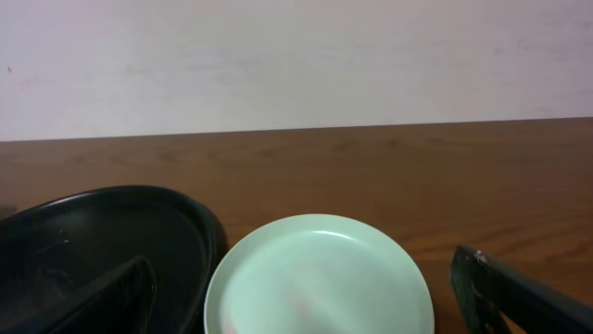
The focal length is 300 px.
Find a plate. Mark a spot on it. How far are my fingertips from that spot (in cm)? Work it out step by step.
Where the fingertips would meet: pixel (293, 276), depth ≈ 9.5 cm
Plate: pixel (318, 276), depth ≈ 28.9 cm
Forward = object depth - fingertip depth = 28.9 - 9.5 = 19.4 cm
Right of the fingertips ≈ 2.4 cm
Down from the fingertips ≈ 7.2 cm
Total distance = √(forward² + right² + down²) = √(19.4² + 2.4² + 7.2²) = 20.8 cm
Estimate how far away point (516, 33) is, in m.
0.507
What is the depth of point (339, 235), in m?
0.322
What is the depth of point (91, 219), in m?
0.411
